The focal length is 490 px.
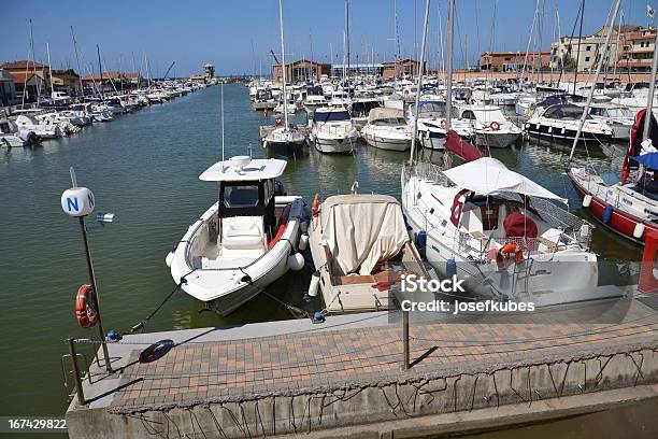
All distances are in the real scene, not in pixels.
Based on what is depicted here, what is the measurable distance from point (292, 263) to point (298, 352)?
399 cm

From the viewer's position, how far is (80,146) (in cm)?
4025

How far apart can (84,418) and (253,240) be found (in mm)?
5940

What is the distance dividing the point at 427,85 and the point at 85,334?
58.7 metres

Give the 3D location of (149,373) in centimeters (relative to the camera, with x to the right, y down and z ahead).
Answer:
(-264, 228, 724)

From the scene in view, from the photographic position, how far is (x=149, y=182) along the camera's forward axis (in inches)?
1003

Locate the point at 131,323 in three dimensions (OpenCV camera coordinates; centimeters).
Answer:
(-446, 235, 1110)

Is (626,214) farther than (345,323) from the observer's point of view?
Yes

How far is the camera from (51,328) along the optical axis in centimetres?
1091

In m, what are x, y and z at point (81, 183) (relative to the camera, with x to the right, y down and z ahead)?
(-13.30, -1.93, 26.34)

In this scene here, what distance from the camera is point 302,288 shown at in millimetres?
12328

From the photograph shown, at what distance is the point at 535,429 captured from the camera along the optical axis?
7.22m

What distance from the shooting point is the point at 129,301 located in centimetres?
1204

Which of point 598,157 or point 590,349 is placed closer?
point 590,349

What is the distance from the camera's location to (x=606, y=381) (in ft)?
24.6

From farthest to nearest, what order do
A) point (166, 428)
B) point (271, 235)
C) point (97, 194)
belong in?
point (97, 194) > point (271, 235) > point (166, 428)

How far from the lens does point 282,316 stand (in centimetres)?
1101

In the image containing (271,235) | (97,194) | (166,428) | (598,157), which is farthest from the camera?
(598,157)

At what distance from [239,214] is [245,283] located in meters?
2.72

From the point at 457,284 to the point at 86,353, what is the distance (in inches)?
293

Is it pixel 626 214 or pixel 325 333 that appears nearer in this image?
pixel 325 333

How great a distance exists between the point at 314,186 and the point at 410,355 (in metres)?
17.3

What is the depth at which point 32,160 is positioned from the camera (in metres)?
34.4
